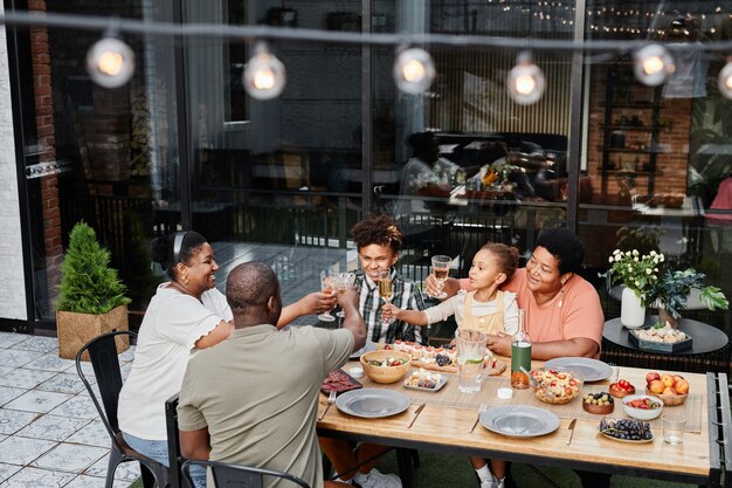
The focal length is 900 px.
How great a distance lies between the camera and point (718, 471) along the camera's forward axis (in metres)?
2.67

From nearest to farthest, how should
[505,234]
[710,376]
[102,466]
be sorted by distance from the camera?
[710,376] < [102,466] < [505,234]

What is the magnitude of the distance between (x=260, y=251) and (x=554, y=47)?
2.37 m

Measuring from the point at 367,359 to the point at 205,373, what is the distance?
943mm

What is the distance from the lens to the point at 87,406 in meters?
5.00

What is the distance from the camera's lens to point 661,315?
4648 millimetres

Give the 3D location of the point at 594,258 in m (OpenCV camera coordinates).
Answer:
(1.42, 0.09, 5.59)

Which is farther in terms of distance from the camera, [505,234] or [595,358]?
[505,234]

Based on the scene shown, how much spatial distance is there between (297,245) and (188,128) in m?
1.08

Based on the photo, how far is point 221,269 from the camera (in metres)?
6.21

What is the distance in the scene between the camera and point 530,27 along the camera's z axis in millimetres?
6449

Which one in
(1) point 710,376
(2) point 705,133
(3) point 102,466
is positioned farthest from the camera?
(2) point 705,133

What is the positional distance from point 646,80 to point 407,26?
104 inches

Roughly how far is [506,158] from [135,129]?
2.61 m

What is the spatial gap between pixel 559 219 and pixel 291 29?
220cm

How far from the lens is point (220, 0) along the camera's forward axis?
598 centimetres

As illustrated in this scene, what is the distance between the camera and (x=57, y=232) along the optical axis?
6.39 meters

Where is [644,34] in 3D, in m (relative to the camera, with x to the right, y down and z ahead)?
(2.20, -1.65, 7.09)

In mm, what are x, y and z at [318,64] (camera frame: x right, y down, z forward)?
(-332, -1255, 6312)

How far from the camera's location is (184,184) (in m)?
6.03

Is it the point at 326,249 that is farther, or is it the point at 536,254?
the point at 326,249

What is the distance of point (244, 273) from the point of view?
2.81m

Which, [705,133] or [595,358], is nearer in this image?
[595,358]
